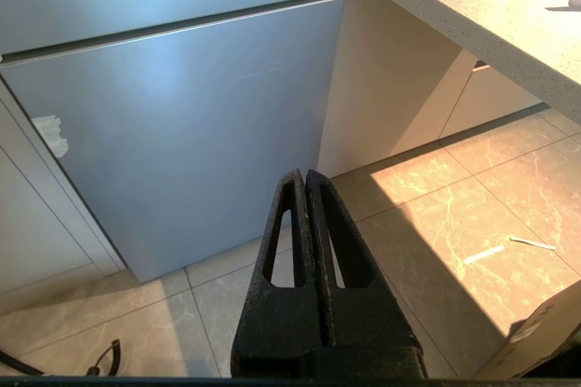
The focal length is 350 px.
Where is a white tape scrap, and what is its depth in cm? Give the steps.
Pixel: (47, 123)
Edge pixels: (43, 116), (66, 152)
Size in the image = sqrt((66 - 43)^2 + (152 - 116)^2) = 43 px
Real size: about 7.9 cm
Distance = focal length * real size / size in the image = 350 * 7.9 / 43 = 64.3 cm
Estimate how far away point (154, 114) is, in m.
0.70
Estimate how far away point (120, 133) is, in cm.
69.6
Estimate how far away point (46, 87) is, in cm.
57.3
